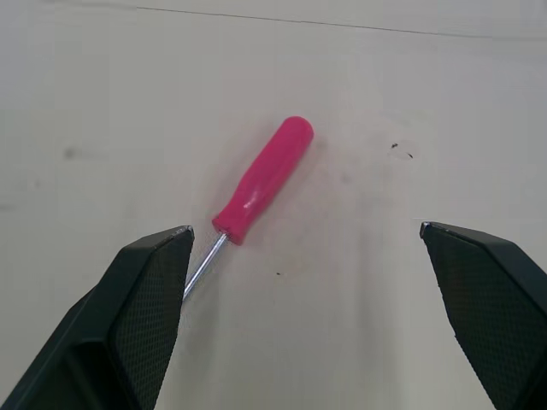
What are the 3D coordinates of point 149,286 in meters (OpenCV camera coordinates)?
(-0.026, 0.017, 0.069)

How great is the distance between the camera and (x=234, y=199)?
187 millimetres

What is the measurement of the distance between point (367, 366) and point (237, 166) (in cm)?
13.1

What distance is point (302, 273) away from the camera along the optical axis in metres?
0.176

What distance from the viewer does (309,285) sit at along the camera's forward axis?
0.566 ft

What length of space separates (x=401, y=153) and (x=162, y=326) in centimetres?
18.6

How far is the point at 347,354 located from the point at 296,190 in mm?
93

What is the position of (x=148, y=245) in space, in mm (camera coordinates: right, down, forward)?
(-29, 9, 76)

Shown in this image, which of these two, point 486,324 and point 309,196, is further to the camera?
point 309,196

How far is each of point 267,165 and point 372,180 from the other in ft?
0.212

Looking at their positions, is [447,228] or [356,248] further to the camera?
[356,248]

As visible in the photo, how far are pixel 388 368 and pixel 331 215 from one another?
0.083 meters

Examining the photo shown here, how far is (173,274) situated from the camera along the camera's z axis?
8.4 cm

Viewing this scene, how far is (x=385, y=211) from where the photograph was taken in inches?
7.63

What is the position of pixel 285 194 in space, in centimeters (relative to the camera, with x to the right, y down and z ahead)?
(0.5, -0.6, 20.0)

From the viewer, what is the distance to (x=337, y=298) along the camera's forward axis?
16.9 cm

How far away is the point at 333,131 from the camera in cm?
22.5

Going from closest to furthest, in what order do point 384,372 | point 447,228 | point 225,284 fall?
1. point 447,228
2. point 384,372
3. point 225,284

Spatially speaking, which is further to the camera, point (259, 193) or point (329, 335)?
point (259, 193)

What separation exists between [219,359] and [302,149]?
0.126 metres

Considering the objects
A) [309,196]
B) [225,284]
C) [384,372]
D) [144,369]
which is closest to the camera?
[144,369]

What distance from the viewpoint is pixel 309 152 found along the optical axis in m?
0.216

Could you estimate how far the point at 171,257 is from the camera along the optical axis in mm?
83
